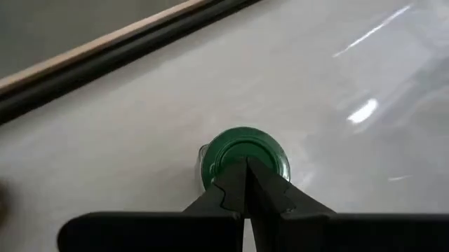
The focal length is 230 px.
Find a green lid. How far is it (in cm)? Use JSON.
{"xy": [243, 142], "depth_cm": 11.0}
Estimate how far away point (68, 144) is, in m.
0.192
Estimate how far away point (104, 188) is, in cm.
18.7
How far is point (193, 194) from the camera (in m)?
0.197
